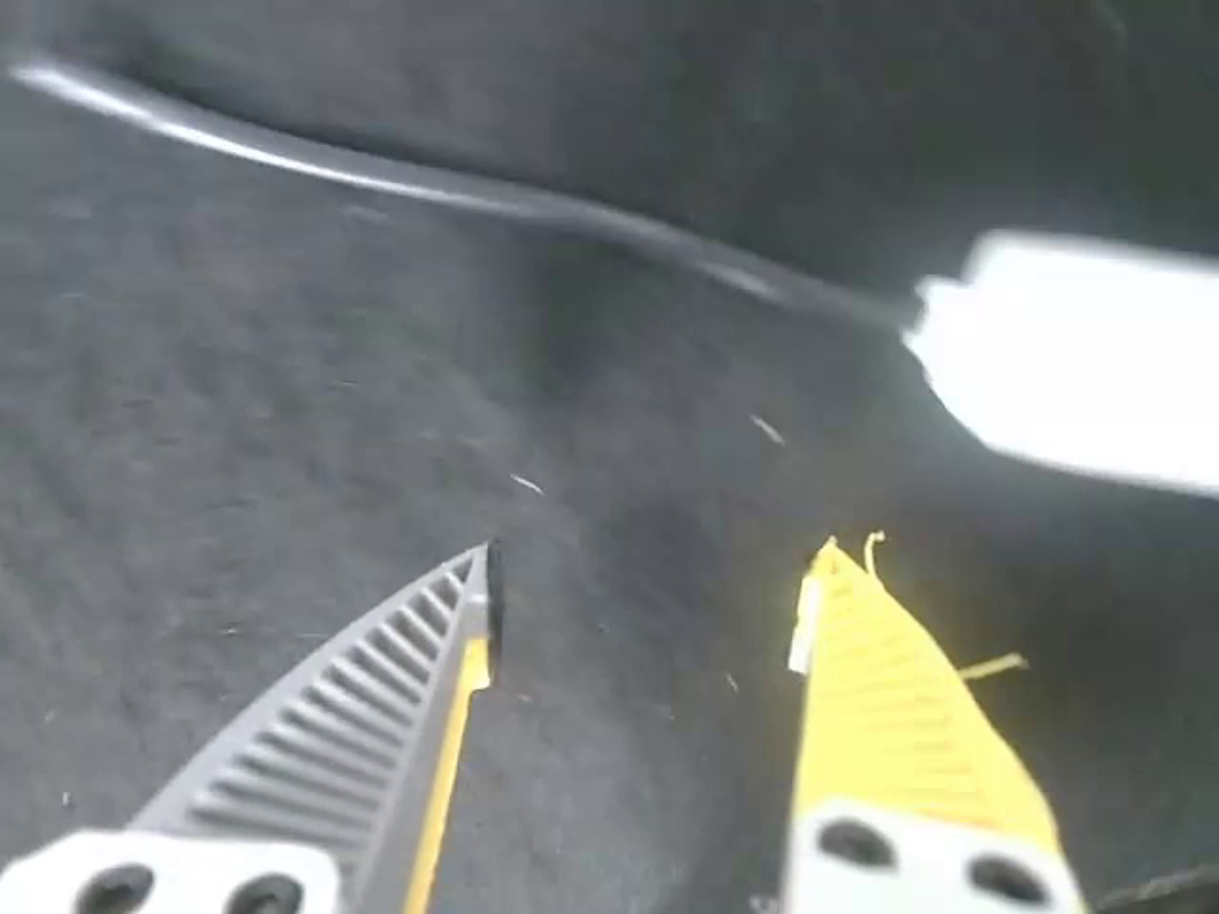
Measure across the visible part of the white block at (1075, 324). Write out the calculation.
True size: about 3.8 cm
Endpoints: (1053, 464), (1089, 241)
Size in the image = sqrt((1089 - 1053)^2 + (464 - 241)^2) = 226 px
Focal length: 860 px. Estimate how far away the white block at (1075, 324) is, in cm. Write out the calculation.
Depth = focal length * true size / size in the image = 860 * 3.8 / 226 = 14.5 cm
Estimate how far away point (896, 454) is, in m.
0.15
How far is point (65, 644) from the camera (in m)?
0.16
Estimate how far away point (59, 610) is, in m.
0.16
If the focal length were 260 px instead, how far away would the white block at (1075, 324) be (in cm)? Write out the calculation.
Depth = focal length * true size / size in the image = 260 * 3.8 / 226 = 4.4 cm
